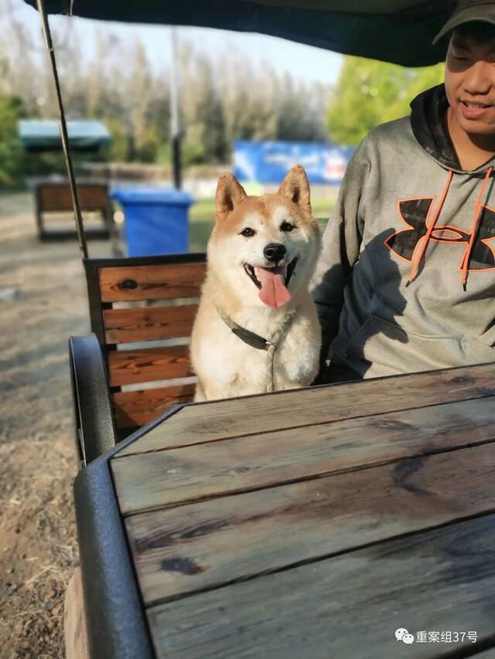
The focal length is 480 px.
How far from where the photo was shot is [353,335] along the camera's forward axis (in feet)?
6.75

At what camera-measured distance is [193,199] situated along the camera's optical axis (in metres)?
6.92

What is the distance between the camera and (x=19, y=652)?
1732mm

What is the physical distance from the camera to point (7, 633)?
5.95 feet

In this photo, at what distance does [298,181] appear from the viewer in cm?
213

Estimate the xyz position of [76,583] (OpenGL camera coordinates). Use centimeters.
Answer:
(-60, -89, -169)

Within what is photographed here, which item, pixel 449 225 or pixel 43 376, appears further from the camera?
pixel 43 376

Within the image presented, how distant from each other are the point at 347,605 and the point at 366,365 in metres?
1.38

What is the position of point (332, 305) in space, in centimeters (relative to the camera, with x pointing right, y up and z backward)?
(41, 12, -233)

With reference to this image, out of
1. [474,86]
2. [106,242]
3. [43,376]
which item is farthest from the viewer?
[106,242]

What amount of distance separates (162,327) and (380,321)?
3.20 ft

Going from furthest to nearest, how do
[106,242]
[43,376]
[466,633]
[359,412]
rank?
[106,242], [43,376], [359,412], [466,633]

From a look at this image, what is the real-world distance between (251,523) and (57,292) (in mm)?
7030

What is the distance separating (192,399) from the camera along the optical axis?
239 cm

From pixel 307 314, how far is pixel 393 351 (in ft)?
1.24

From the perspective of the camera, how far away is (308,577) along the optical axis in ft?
2.36

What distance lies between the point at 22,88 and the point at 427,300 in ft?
151

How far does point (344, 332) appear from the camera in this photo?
2148mm

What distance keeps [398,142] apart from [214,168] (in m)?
27.5

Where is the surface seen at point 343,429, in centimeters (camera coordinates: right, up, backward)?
(22, -23, -112)

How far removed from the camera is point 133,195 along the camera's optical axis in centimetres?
661

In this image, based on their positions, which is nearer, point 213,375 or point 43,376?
point 213,375
